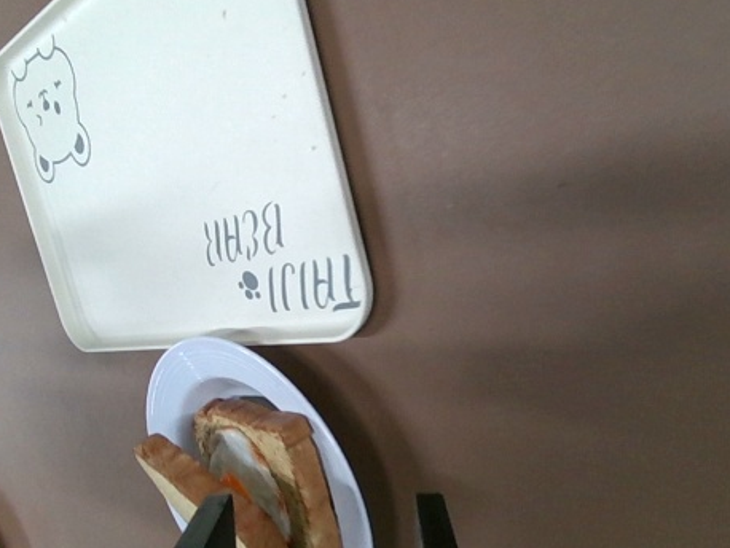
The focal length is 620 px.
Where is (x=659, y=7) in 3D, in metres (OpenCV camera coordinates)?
(0.106, -0.096, 0.224)

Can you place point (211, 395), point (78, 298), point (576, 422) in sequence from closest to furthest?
point (576, 422) < point (211, 395) < point (78, 298)

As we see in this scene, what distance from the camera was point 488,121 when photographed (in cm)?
27.6

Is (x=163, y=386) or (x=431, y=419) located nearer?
(x=431, y=419)

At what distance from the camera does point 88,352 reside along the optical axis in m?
0.59

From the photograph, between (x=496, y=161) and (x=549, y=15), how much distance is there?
0.06 m

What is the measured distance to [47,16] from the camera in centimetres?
46.7

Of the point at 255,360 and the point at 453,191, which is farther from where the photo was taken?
the point at 255,360

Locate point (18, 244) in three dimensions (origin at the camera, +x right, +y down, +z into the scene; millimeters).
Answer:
(-357, -30, 632)

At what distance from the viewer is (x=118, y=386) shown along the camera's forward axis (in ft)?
1.86

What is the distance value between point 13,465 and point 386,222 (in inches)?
30.34

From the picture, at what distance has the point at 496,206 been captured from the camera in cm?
28.3

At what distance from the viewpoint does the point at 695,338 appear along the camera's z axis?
242 millimetres

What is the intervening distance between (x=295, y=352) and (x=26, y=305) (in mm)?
417

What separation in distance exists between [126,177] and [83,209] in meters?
0.08

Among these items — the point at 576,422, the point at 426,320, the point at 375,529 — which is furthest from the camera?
the point at 375,529

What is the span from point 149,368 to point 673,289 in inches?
16.50

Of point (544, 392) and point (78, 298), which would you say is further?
point (78, 298)

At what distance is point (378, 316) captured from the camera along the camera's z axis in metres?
0.34

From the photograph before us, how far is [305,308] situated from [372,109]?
0.418 feet

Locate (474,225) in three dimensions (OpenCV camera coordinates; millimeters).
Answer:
(52, -23, 293)

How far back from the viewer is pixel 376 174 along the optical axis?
322mm

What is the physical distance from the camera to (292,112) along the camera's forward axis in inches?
13.52
